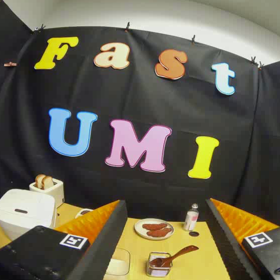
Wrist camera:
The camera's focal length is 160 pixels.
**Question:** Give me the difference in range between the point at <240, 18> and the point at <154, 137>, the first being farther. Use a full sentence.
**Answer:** The range offset of the point at <240, 18> beyond the point at <154, 137> is 17.1 centimetres.

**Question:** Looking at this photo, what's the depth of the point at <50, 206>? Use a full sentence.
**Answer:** From the look of it, the point at <50, 206> is 52.5 centimetres from the camera.

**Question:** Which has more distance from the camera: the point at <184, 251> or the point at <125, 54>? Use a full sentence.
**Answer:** Between the point at <125, 54> and the point at <184, 251>, the more distant from the lens is the point at <125, 54>.

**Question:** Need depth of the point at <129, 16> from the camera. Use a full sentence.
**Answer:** The picture puts the point at <129, 16> at a depth of 99.2 centimetres.

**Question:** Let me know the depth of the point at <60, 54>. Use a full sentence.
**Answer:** Measured from the camera, the point at <60, 54> is 90.1 centimetres away.

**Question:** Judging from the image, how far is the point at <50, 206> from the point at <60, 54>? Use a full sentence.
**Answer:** Measured in 3D, the distance from the point at <50, 206> to the point at <60, 54> is 106.9 centimetres.

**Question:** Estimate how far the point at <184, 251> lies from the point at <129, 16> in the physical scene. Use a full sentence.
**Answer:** From the point at <129, 16> to the point at <184, 251> it is 172.7 centimetres.

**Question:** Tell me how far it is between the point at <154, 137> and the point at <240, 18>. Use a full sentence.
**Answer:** Measured point to point, the point at <154, 137> and the point at <240, 18> are 204.3 centimetres apart.

